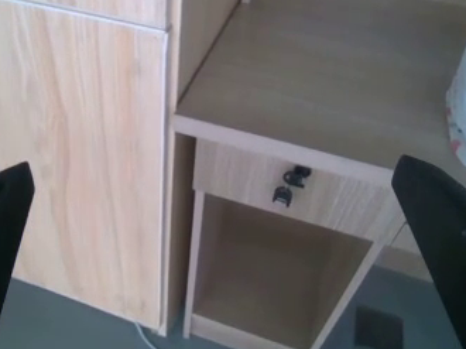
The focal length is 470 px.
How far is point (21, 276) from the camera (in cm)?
107.6
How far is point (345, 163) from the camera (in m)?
0.558
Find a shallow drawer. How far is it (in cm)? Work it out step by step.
Pixel: (339, 202)
Opposite edges: (197, 165), (388, 216)
Apparent size = √((388 − 197)² + (216 − 165)²) = 198 px
Actual size ≈ 26.3 cm
Distance from the camera = focal length × actual size / apparent size = 470 × 26.3 / 198 = 62.4 cm
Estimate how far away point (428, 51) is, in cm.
69.9
